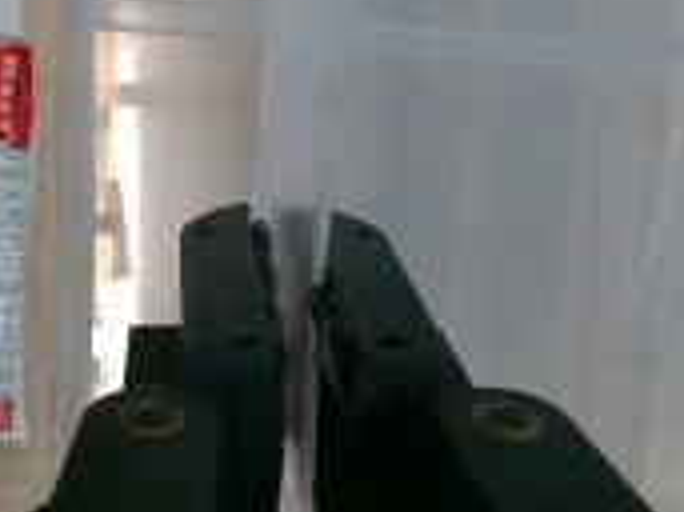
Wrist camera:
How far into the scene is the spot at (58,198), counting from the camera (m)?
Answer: Roughly 0.25 metres.
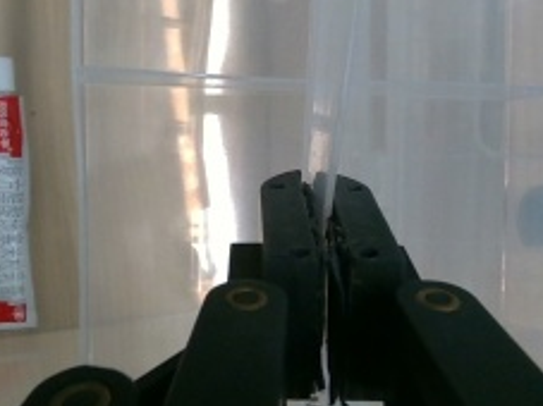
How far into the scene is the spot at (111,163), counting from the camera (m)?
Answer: Roughly 0.27 metres.
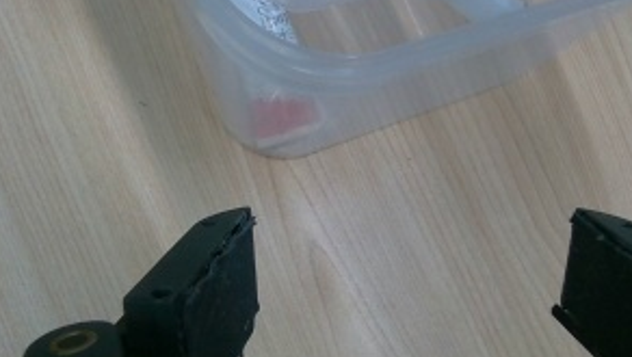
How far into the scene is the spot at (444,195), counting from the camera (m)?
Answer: Roughly 0.22 metres.
